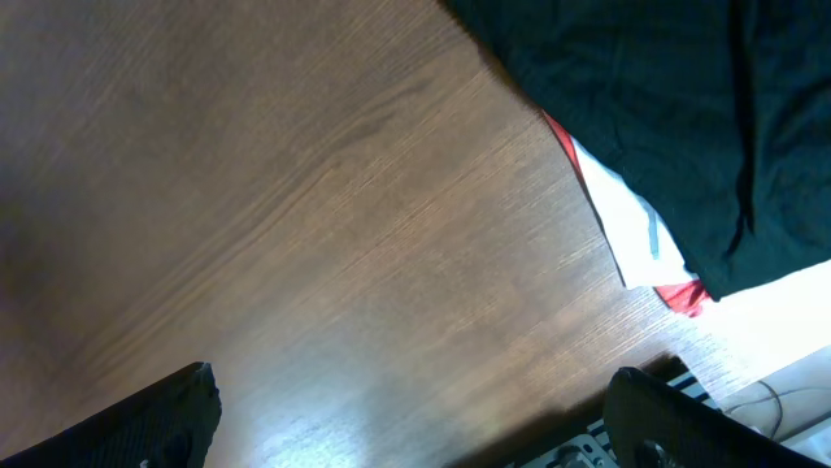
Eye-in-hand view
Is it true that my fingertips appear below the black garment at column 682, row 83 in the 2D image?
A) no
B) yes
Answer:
B
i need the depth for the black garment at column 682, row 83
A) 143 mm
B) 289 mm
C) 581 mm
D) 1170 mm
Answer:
B
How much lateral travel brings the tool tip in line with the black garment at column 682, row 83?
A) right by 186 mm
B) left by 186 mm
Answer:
A
